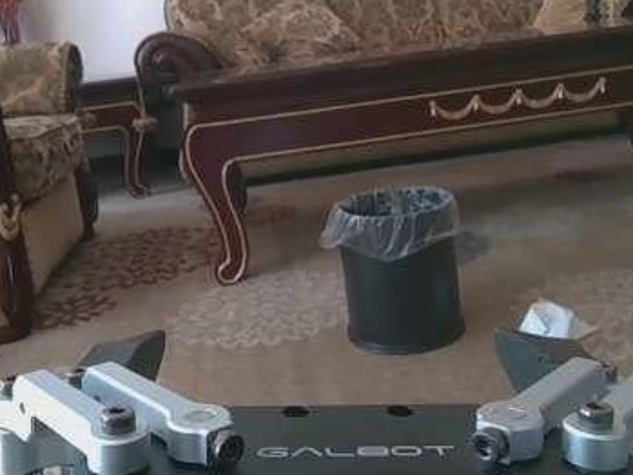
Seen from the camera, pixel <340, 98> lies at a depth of 171.1 centimeters.
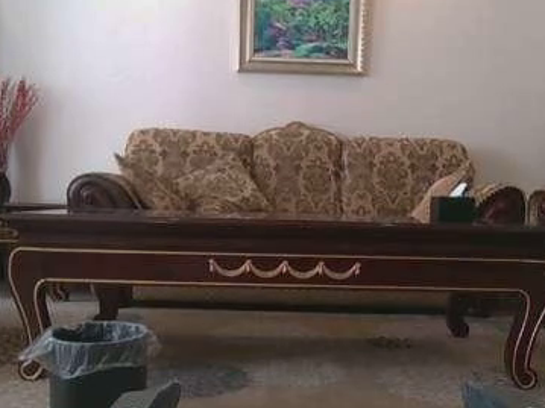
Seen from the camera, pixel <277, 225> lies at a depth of 167.5 centimeters.
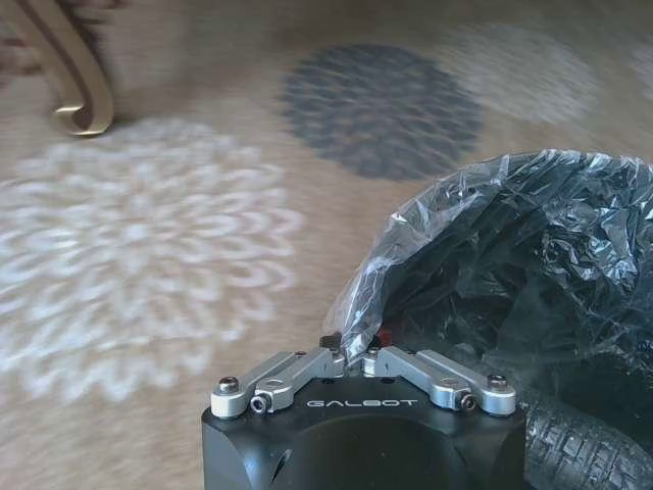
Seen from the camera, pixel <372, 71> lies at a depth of 78.3 centimeters.
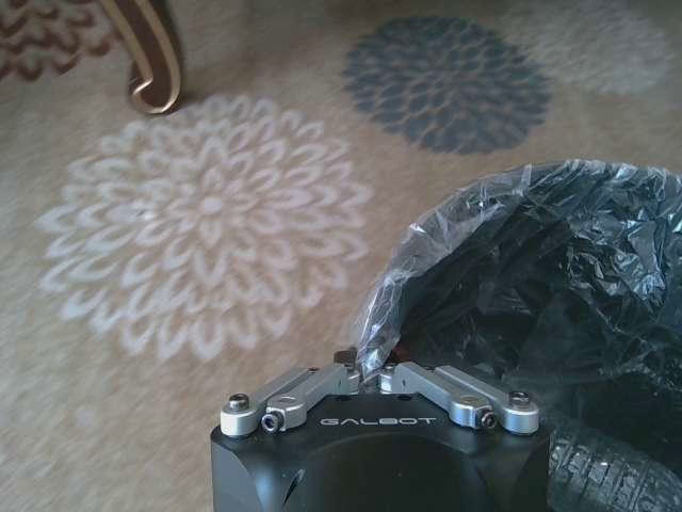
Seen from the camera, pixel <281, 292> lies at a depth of 53.4 centimeters.
